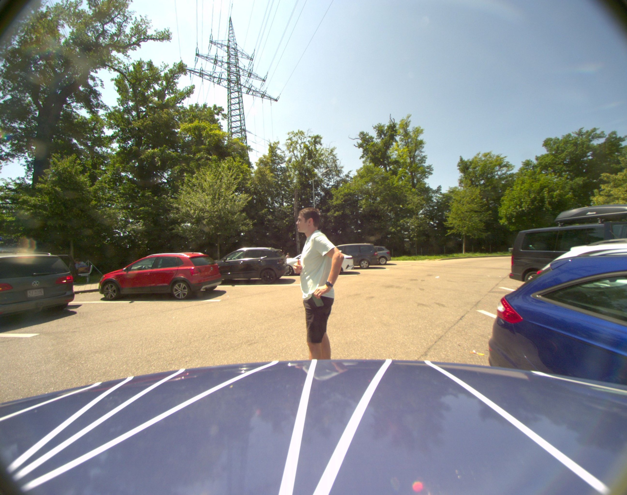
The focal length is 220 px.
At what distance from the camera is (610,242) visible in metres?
4.35

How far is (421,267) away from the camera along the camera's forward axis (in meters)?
15.8

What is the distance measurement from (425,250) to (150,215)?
1366 inches

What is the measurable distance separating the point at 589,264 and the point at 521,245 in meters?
4.48

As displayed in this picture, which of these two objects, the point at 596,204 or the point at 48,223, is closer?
the point at 48,223

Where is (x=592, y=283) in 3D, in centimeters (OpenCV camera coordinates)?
(184, 22, 146)

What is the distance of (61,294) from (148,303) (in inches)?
78.7

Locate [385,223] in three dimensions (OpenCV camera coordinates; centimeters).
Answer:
(862, -323, 2675)

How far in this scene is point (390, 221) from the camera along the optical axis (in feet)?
87.1

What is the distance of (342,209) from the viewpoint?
88.3 feet

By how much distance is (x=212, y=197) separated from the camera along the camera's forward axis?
54.7ft

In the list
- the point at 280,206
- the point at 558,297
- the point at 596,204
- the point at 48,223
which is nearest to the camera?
the point at 558,297

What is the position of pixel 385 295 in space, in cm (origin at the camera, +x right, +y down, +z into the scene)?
(232, 151, 724)

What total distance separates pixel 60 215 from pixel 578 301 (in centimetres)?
1768

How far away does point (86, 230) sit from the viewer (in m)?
12.2

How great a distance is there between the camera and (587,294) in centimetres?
139

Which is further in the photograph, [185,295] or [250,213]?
[250,213]

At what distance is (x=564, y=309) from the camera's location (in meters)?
1.45

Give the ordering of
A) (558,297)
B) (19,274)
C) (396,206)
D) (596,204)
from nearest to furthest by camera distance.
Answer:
(558,297) < (19,274) < (596,204) < (396,206)

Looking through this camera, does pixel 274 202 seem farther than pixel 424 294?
Yes

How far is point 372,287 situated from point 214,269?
5.96 metres

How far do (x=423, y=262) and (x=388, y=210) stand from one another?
8.98m

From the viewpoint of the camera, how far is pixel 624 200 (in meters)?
13.9
